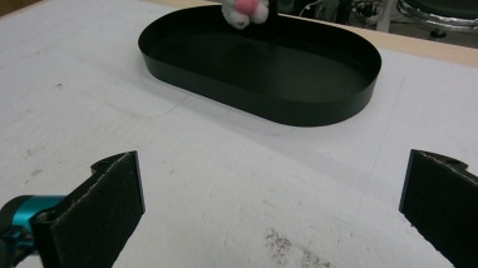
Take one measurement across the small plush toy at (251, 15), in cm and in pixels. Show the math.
Physical size: about 5.6 cm
Edges: (223, 15), (267, 15)
Size in pixels = 267 - 223 = 44 px
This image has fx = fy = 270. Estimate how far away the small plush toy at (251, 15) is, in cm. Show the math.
Distance = focal length * physical size / size in pixels = 270 * 5.6 / 44 = 34.4 cm
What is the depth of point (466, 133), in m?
0.240
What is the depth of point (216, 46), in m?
0.371
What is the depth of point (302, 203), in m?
0.206
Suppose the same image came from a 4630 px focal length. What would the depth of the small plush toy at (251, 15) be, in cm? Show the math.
Distance = focal length * physical size / size in pixels = 4630 * 5.6 / 44 = 589.3 cm
